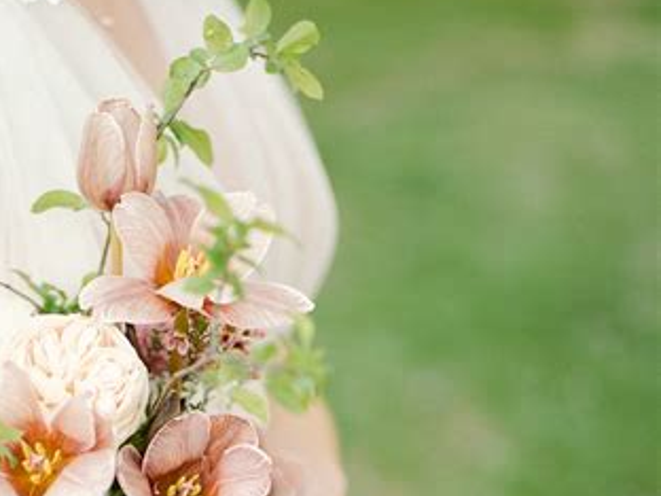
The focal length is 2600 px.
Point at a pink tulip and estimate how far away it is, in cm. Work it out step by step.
Pixel: (176, 268)
Edges: (123, 253), (310, 304)
Size in the image = √((310 - 123)² + (304 - 253)²) = 194 px
Physical size ≈ 8.2 cm
Depth = focal length × physical size / size in the image = 2600 × 8.2 / 194 = 109.9 cm
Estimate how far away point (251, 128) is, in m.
1.54
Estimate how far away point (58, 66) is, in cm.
135.9
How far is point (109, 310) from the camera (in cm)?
109.1
